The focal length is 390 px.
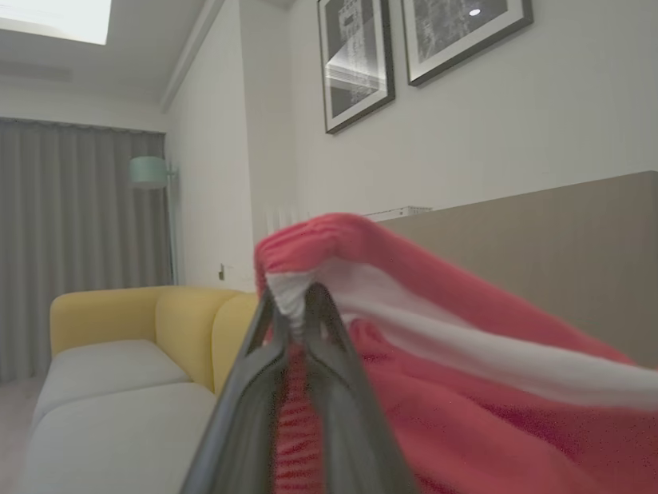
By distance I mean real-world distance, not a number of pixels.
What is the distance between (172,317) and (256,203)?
2.575 ft

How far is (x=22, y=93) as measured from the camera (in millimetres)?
2916

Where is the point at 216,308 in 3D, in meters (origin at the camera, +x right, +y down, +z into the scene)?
(-0.461, 0.249, 1.550)

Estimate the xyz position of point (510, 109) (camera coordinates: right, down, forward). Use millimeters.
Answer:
(481, -365, 1092)

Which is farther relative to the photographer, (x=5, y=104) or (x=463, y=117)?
(x=5, y=104)

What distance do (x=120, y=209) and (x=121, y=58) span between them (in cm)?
124.3

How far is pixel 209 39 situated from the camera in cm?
238.2

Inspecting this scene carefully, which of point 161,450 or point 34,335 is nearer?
point 161,450

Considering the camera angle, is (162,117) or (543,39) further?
(162,117)

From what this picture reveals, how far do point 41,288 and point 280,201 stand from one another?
2.366 m

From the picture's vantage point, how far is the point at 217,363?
4.688 feet

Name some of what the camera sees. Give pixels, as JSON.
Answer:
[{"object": "white waistband", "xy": [501, 356]}]

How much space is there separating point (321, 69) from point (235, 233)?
92.3 cm

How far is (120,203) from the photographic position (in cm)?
334.8

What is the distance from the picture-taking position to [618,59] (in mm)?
883

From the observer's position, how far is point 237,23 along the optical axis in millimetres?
1988

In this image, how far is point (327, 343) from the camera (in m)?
0.084

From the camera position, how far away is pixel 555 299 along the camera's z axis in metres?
0.749
